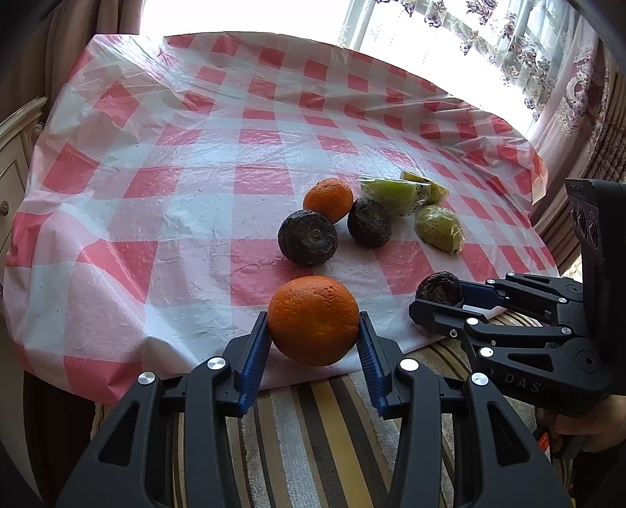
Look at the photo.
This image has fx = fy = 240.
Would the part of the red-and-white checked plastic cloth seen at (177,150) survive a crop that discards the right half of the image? yes
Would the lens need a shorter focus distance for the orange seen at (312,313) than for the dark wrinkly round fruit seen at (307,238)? yes
